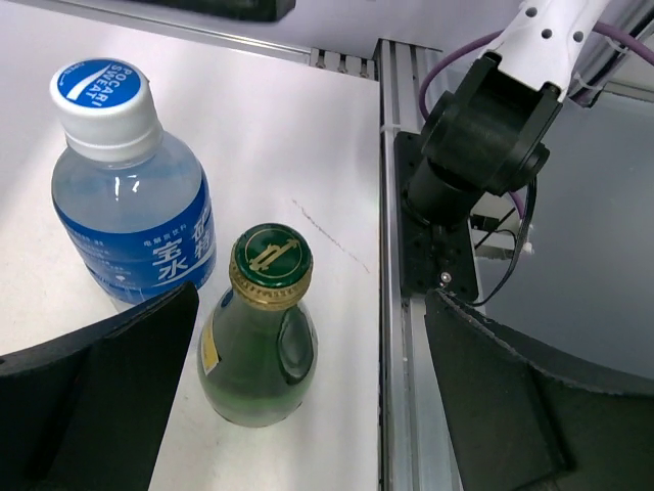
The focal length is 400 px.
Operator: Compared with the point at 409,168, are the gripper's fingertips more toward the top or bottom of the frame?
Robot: bottom
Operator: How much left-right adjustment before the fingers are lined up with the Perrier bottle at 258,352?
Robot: 0.9 in to the left
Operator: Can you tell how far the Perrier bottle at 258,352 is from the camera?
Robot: approximately 6.5 in
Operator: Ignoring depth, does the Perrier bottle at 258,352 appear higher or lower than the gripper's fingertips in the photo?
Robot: lower
